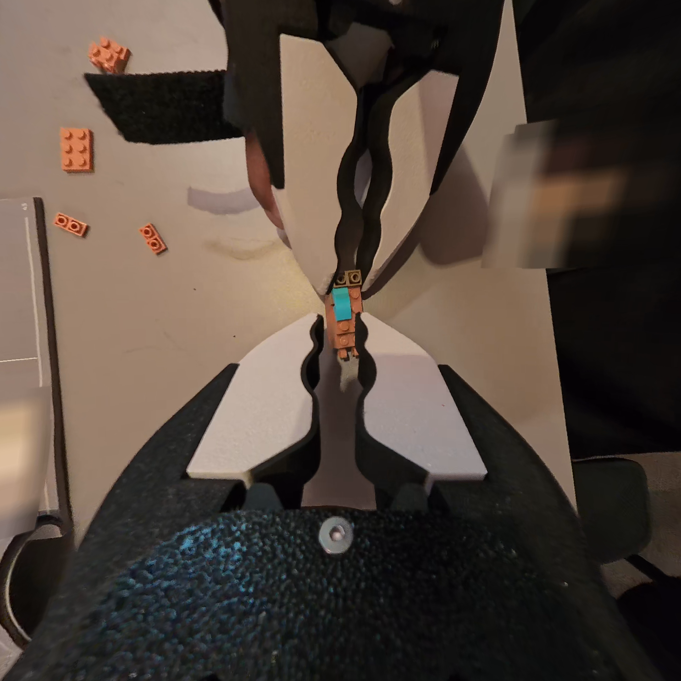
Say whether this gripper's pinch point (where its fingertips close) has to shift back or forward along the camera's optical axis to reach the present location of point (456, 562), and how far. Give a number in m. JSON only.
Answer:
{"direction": "back", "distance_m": 0.097}

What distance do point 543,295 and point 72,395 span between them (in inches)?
11.27

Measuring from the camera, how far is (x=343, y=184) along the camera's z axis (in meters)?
0.169

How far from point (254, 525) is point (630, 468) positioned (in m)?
0.390

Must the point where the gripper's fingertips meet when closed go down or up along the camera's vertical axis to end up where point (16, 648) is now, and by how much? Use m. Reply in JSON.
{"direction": "down", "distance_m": 0.161}

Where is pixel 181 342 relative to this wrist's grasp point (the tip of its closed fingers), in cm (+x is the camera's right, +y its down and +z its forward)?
(-9.4, 1.2, 2.7)

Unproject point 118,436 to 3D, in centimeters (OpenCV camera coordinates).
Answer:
(-13.0, 5.6, 16.8)

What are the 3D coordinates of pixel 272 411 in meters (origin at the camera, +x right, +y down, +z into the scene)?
(-0.018, 0.019, 0.077)

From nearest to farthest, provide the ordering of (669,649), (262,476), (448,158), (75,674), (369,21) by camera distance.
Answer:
1. (75,674)
2. (262,476)
3. (369,21)
4. (448,158)
5. (669,649)

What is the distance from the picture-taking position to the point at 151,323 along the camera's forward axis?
0.556ft

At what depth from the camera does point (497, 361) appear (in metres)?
0.172

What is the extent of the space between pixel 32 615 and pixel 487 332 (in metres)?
0.310

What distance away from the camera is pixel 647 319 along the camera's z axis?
0.582 ft

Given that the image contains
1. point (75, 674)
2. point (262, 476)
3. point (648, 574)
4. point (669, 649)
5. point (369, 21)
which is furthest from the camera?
point (648, 574)

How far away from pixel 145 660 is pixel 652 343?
265 millimetres

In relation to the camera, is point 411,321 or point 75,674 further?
point 411,321

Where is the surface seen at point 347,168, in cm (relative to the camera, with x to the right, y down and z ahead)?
(0.4, -10.1, 16.9)

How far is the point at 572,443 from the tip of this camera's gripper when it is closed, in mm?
261

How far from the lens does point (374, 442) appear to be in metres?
0.069

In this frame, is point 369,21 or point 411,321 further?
point 411,321

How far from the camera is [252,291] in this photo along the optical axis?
171 millimetres

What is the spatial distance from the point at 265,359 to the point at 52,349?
159 millimetres

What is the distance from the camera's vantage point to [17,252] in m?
0.166

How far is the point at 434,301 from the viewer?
17.2cm

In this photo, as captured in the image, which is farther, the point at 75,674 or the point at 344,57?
the point at 344,57

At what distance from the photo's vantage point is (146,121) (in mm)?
116
